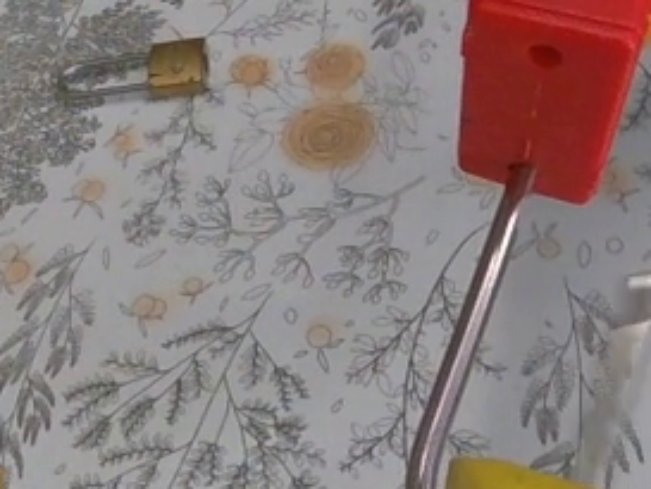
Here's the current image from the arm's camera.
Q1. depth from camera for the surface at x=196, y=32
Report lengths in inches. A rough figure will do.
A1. around 18 inches

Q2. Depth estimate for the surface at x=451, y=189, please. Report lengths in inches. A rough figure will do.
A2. around 15 inches

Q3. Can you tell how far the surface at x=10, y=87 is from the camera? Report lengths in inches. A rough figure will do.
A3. around 17 inches

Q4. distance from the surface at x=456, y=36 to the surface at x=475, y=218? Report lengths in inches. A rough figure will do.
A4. around 4 inches

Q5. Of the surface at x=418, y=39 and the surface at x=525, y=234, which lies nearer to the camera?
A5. the surface at x=525, y=234

